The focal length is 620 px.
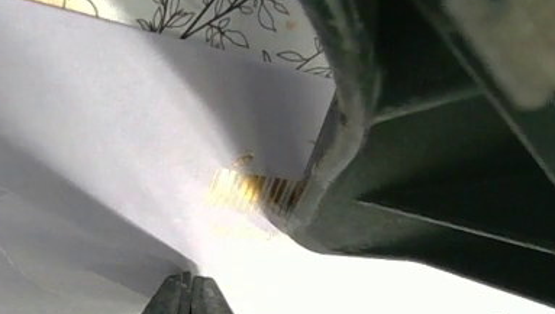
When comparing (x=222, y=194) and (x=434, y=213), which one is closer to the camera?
(x=434, y=213)

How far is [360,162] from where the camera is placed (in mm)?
109

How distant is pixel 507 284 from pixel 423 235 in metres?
0.02

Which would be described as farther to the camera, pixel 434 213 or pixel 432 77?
pixel 434 213

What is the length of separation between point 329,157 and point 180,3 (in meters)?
0.05

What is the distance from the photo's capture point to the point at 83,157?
124 millimetres

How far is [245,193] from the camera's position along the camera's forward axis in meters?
0.15

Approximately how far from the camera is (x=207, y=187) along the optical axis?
0.14 meters

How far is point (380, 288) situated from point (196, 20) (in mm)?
101

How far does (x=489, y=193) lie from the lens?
10.4 cm

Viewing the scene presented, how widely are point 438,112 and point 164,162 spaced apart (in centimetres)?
6.4

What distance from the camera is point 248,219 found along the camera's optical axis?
15.1 centimetres

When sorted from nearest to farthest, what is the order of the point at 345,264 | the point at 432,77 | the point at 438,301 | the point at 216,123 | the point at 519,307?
the point at 432,77 < the point at 216,123 < the point at 345,264 < the point at 438,301 < the point at 519,307

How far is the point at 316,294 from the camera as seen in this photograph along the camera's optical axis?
174 mm

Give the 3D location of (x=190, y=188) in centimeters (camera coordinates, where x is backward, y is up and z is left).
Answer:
(-14.0, -0.7, 2.0)

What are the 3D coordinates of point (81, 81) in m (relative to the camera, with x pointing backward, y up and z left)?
(-0.118, 0.015, 0.038)

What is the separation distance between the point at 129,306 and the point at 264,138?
0.05 meters

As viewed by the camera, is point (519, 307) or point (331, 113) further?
point (519, 307)

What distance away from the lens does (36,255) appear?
12.7 cm

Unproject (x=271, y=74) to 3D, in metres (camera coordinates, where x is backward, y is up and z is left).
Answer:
(-0.140, 0.018, 0.002)

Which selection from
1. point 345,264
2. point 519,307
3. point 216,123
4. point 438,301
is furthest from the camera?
point 519,307

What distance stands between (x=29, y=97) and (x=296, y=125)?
6.1 centimetres

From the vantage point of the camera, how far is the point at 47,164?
12.1 centimetres
